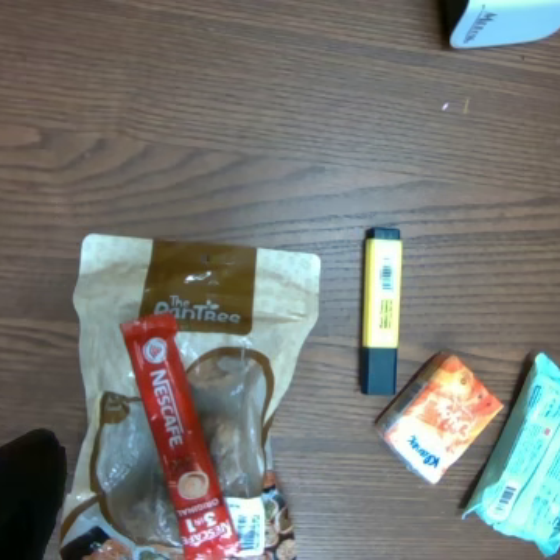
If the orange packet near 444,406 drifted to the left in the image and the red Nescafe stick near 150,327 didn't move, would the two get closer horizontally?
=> yes
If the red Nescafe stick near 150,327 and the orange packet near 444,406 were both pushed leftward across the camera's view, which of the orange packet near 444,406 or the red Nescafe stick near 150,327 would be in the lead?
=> the red Nescafe stick
